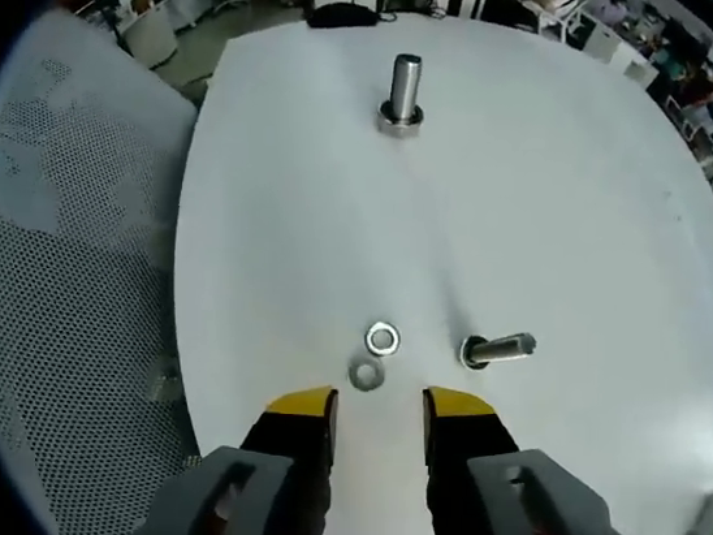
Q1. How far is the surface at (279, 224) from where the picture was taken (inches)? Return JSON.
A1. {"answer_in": 6.9}

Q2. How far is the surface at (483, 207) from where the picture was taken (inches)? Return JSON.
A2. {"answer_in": 7.0}

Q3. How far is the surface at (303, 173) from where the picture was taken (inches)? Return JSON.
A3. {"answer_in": 7.5}

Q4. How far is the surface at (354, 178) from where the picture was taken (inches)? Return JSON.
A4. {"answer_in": 7.4}

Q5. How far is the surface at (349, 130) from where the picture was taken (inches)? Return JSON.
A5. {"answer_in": 8.1}

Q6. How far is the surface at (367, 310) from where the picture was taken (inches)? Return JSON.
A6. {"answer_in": 6.1}

